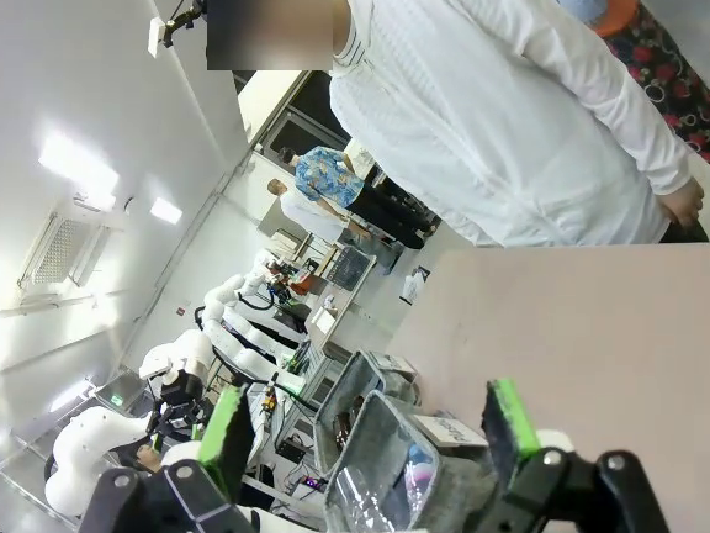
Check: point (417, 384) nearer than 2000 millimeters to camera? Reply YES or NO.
YES
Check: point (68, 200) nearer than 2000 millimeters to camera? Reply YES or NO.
NO
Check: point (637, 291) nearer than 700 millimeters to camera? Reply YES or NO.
YES
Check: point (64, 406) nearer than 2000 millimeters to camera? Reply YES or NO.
NO
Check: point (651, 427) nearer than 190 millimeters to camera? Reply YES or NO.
NO
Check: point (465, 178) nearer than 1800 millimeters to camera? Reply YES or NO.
YES
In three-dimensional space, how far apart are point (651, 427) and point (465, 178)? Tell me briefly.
About 533 millimeters.
